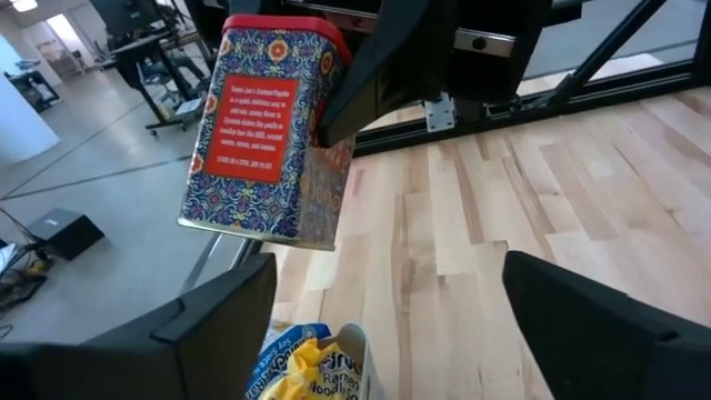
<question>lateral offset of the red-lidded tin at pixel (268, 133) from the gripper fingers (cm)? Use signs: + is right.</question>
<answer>-4.1</answer>
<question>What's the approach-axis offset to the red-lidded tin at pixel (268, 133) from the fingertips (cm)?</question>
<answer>2.6</answer>
